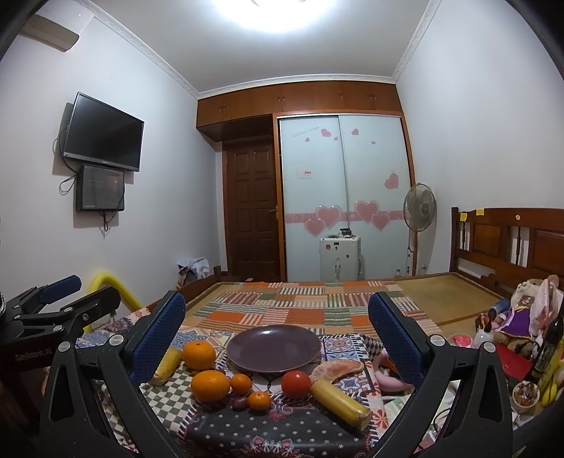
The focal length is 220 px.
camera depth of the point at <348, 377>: 0.31 m
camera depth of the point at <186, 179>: 2.30 m
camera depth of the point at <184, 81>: 1.95 m
